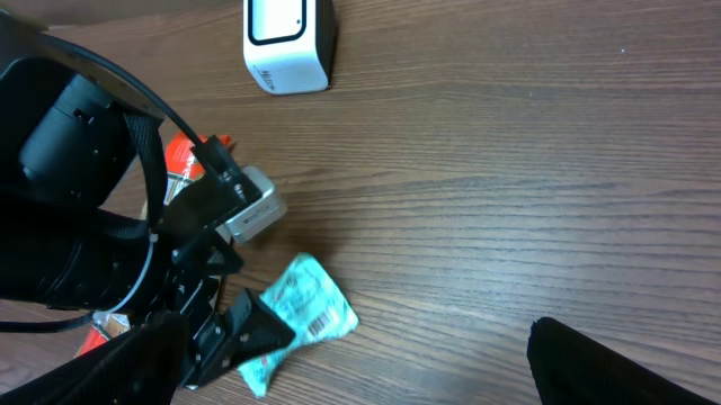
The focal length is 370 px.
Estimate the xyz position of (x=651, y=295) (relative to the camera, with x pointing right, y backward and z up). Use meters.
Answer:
(0.220, -0.270, -0.071)

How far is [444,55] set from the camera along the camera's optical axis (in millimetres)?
391

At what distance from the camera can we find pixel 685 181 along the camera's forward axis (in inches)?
11.19

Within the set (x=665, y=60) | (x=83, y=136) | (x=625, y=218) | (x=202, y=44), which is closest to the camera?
(x=83, y=136)

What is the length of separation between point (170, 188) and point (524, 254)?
1.201 feet

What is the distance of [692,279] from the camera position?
26.5cm

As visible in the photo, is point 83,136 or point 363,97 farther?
point 363,97

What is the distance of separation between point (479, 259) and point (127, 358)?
289mm

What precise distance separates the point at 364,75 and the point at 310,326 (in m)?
0.276

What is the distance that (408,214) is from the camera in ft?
1.148

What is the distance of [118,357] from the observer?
7.0cm

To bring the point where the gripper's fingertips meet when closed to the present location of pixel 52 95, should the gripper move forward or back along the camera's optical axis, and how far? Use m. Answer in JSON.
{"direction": "forward", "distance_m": 0.062}

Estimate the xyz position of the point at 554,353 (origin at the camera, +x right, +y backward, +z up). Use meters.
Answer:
(0.045, -0.082, -0.035)

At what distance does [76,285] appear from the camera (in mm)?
194

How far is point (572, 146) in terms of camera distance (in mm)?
320

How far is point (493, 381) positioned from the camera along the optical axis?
11.27 inches

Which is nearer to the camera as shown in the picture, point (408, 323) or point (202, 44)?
point (408, 323)

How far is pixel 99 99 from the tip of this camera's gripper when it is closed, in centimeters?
16.0

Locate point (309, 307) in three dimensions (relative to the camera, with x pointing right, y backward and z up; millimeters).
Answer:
(-44, -333, -98)

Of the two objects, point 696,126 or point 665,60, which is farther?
point 665,60

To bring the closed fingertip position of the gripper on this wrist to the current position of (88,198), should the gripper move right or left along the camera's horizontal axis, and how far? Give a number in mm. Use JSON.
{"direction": "left", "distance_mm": 132}

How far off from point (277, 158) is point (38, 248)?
0.263m

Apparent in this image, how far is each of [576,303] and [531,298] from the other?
32 mm

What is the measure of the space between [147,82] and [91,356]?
1.921ft

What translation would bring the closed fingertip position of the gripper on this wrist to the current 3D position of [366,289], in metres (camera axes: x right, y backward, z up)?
(0.009, -0.247, -0.048)

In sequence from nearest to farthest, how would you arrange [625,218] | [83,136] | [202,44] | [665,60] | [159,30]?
1. [83,136]
2. [625,218]
3. [665,60]
4. [202,44]
5. [159,30]

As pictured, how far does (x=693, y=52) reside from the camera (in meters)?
0.311
